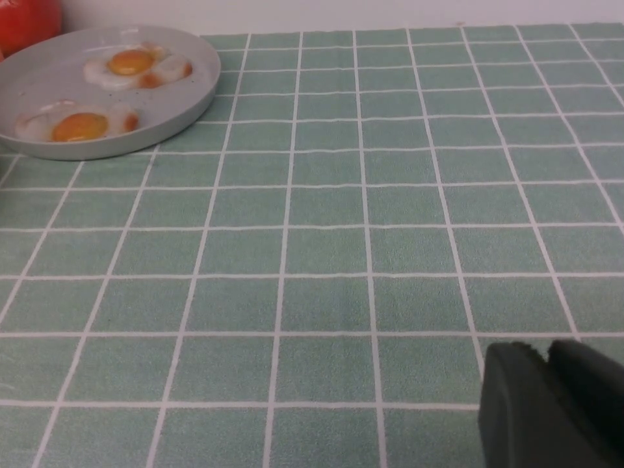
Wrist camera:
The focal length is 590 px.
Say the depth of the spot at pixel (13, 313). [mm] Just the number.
308

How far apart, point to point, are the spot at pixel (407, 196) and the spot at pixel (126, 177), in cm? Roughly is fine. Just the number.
19

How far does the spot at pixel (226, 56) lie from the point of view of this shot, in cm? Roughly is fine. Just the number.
53

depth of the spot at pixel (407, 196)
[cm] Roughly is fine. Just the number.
37

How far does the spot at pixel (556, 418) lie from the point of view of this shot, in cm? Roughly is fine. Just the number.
9

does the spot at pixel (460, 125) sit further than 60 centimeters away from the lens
no

